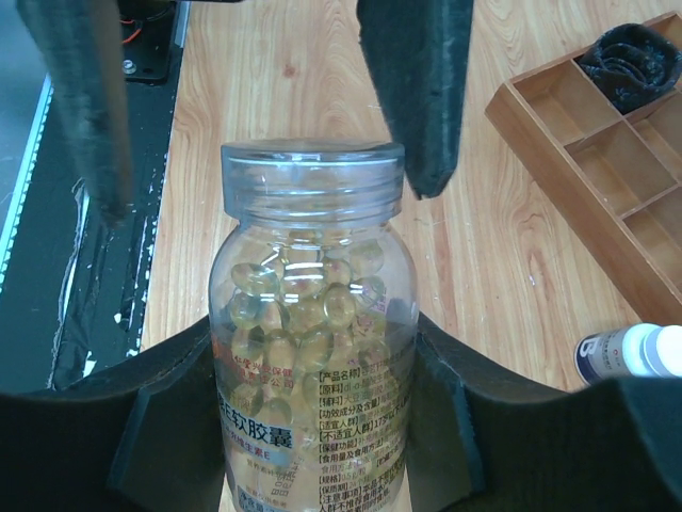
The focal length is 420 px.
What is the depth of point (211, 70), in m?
0.441
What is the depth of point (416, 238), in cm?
39.7
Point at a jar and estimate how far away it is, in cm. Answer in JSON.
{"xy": [313, 308], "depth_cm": 8.1}
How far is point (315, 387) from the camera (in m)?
0.084
